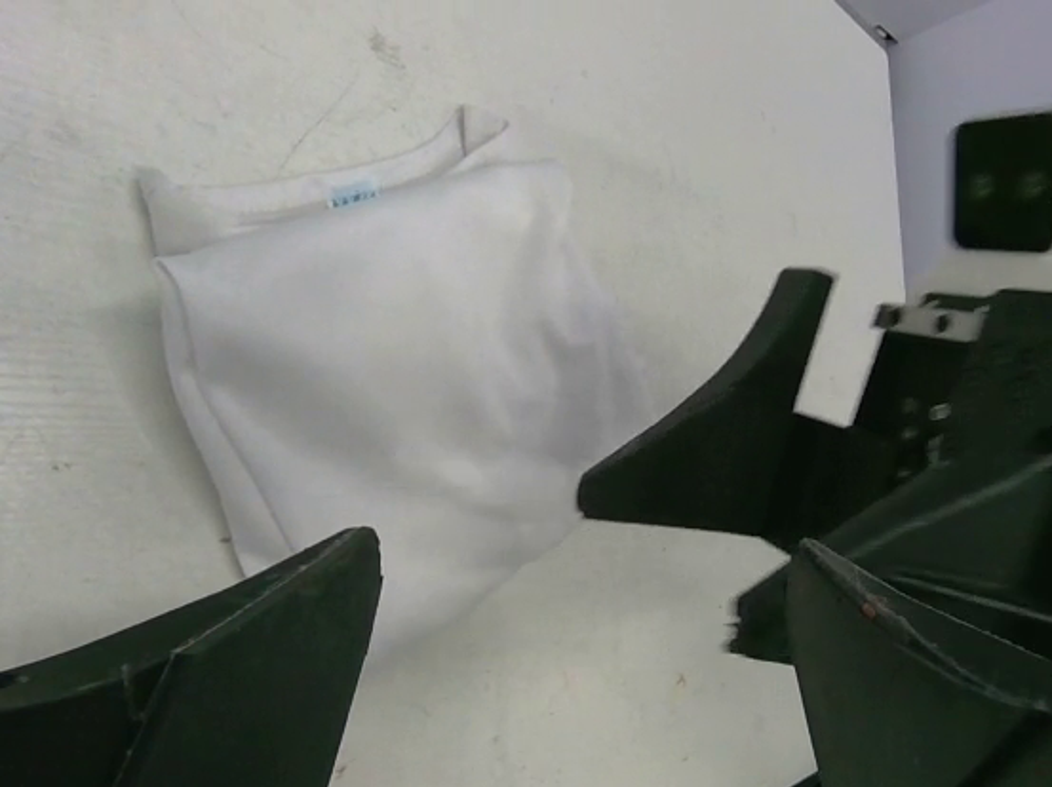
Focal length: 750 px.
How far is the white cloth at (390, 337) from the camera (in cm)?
34.5
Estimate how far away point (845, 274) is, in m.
0.69
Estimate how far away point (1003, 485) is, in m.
0.16
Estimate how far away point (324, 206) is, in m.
0.32
